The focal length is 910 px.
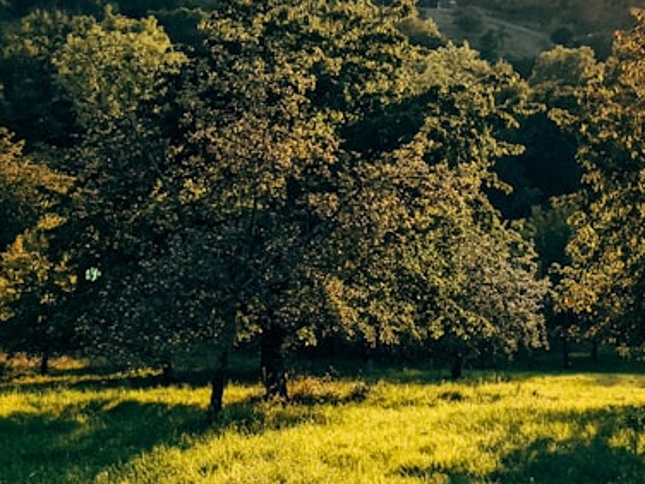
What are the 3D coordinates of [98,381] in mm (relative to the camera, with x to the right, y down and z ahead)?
(-8423, 5269, 37542)

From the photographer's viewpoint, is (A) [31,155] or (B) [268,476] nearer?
(B) [268,476]

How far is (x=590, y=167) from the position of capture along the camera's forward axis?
997 inches

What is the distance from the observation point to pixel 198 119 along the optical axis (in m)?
23.4

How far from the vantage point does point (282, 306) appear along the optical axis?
21.4 m

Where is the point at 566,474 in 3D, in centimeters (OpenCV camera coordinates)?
(428, 403, 1578)

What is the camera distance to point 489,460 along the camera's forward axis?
17.0 m

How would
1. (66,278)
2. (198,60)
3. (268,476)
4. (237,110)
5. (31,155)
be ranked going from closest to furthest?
1. (268,476)
2. (237,110)
3. (198,60)
4. (66,278)
5. (31,155)

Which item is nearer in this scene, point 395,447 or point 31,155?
point 395,447

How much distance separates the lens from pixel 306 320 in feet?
76.4

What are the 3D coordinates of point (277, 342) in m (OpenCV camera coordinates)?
(-1.15, 2.72, 26.03)

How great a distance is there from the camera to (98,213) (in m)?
27.4

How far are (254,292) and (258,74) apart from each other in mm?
5529

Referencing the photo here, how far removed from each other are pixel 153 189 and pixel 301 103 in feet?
15.4

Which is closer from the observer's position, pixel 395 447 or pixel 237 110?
pixel 395 447

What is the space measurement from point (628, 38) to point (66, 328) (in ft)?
88.9

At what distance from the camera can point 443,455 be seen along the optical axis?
17.5 metres

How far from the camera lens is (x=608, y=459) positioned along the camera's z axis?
16.6 m

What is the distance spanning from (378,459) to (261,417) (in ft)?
19.1

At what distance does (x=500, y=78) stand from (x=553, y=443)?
181 feet

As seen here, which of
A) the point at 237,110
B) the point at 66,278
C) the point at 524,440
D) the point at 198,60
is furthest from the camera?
the point at 66,278

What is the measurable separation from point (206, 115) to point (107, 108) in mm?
57998

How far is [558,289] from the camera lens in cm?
4650
